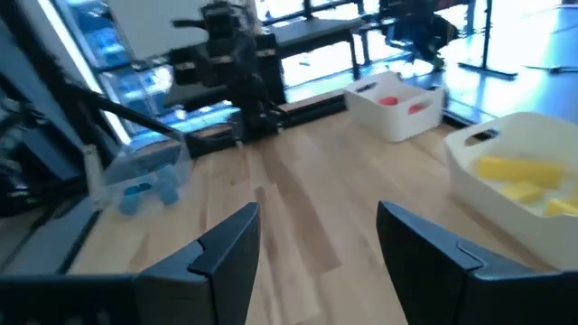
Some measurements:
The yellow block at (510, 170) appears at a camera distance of 40 centimeters.
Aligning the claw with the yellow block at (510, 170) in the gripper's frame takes 29 centimeters to the right and 9 centimeters down.
